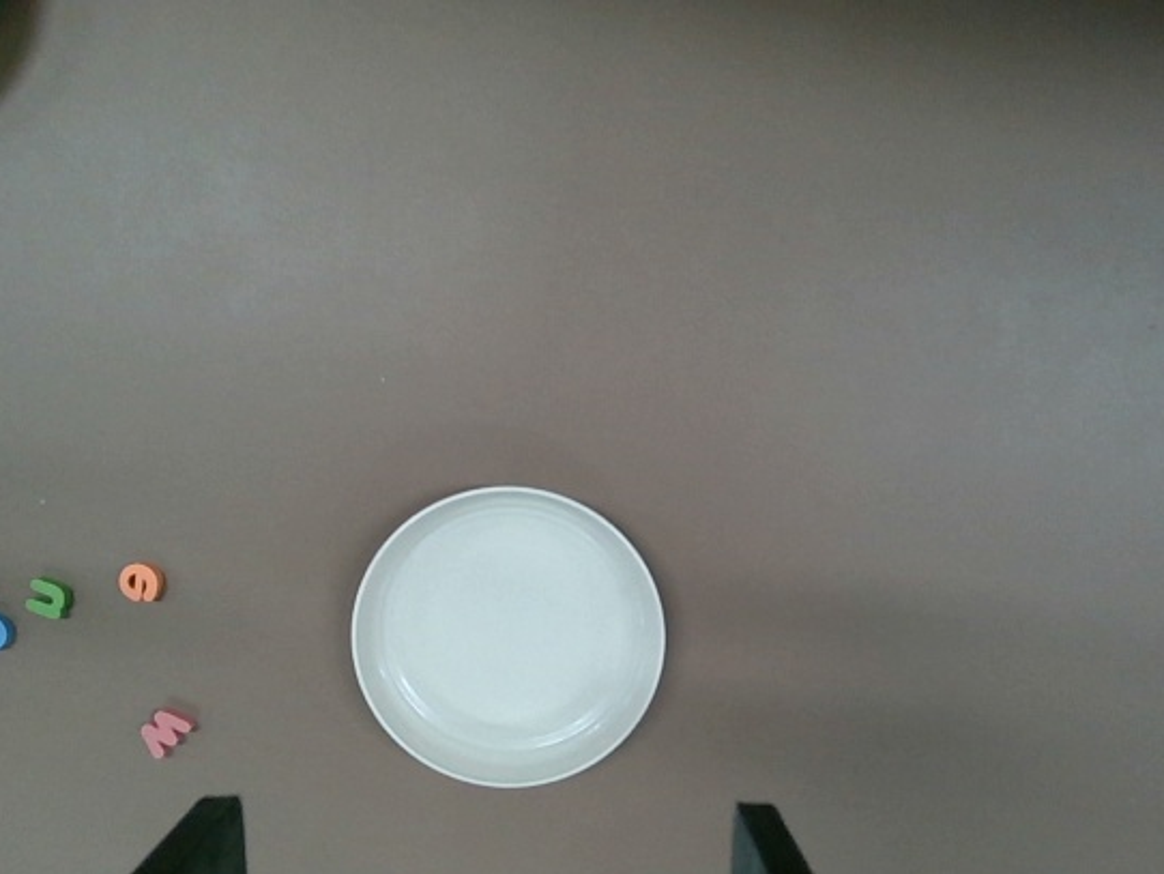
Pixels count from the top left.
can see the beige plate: true
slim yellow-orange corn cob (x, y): not visible
